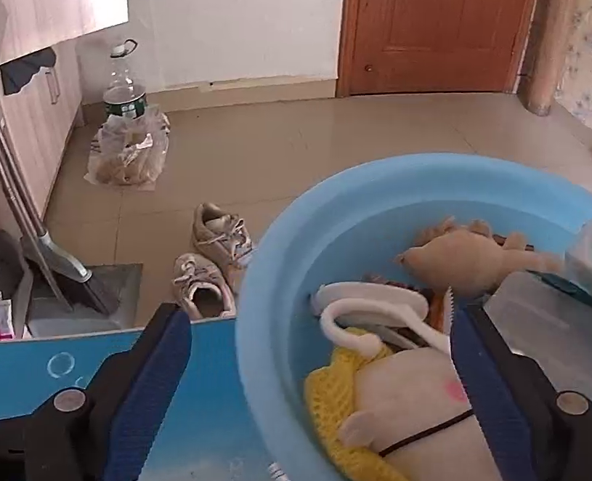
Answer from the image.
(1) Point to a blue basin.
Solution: (286, 231)
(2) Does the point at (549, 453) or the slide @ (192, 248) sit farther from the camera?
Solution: The camera can't see the slide from here.
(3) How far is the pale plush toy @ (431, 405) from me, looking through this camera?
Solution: around 144 mm
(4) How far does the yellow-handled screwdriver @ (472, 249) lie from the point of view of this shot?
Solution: I can't see the yellow-handled screwdriver here.
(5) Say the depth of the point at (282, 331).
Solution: around 195 mm
